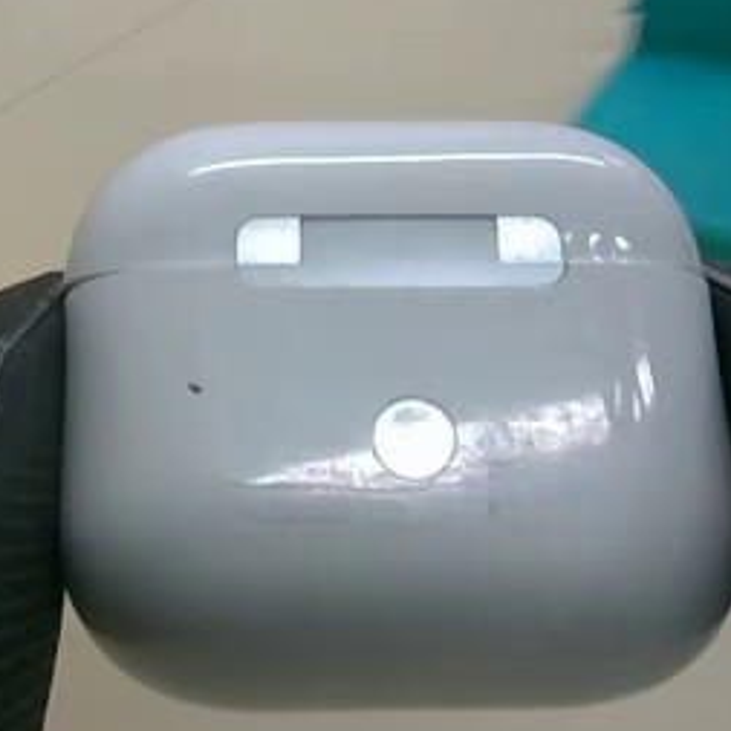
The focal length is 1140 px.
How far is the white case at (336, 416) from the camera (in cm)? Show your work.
Real size ~ 4.9 cm
Endpoints: (67, 416), (723, 416)
Size in the image = 723 - 67 = 656 px
Distance = focal length * real size / size in the image = 1140 * 4.9 / 656 = 8.5 cm
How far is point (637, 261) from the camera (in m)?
0.088
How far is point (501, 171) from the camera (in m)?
0.090
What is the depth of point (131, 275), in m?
0.091
